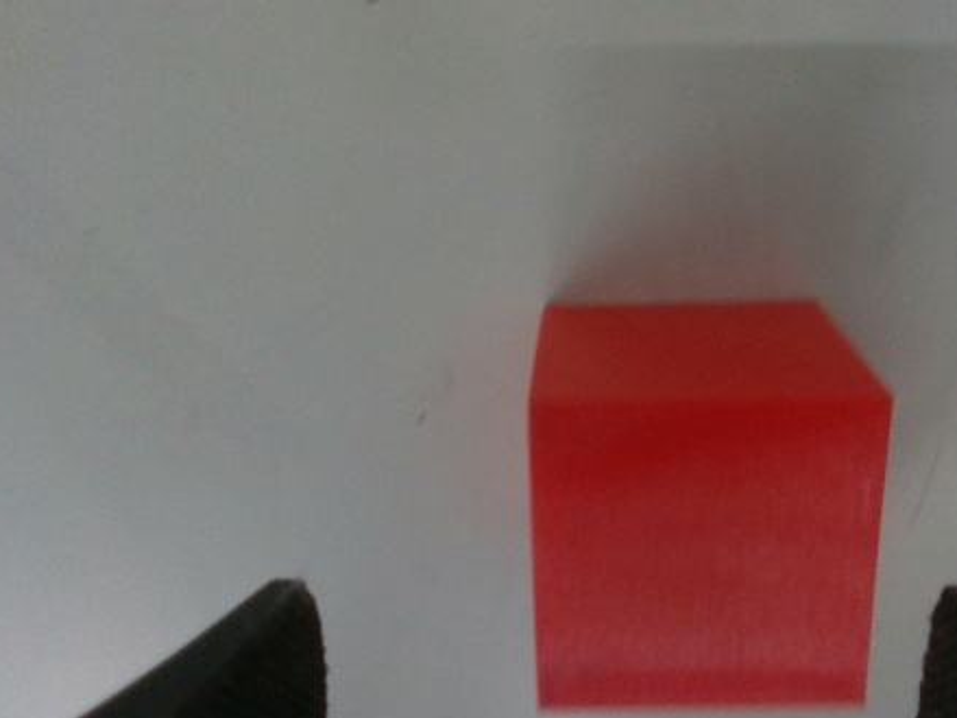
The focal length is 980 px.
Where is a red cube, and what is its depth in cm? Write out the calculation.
Location: (709, 503)
Opposite edges: (533, 507), (881, 502)
Apparent size = sqrt((881 - 533)^2 + (507 - 502)^2) = 348 px
True size: about 4.6 cm
Depth = focal length * true size / apparent size = 980 * 4.6 / 348 = 13.0 cm
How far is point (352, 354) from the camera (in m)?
0.181
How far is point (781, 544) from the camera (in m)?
0.131
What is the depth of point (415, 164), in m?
0.169
